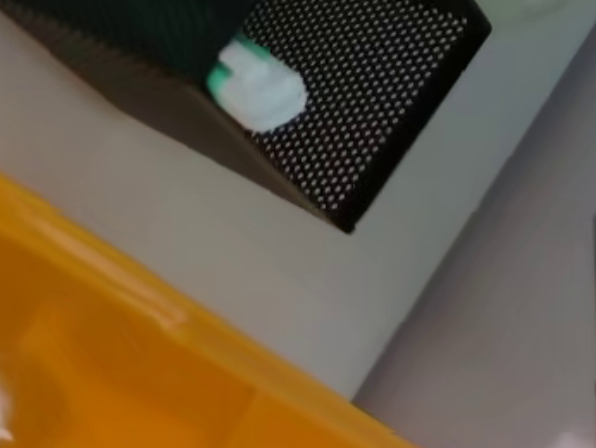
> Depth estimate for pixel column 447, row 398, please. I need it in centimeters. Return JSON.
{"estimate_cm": 48}
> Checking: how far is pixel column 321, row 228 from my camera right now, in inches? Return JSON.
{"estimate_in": 17}
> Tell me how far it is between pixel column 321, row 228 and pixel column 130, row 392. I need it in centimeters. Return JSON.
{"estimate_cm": 10}
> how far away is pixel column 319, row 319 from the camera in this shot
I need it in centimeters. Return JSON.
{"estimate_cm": 45}
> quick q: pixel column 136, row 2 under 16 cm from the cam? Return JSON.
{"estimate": false}
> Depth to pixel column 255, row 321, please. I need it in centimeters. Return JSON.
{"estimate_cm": 43}
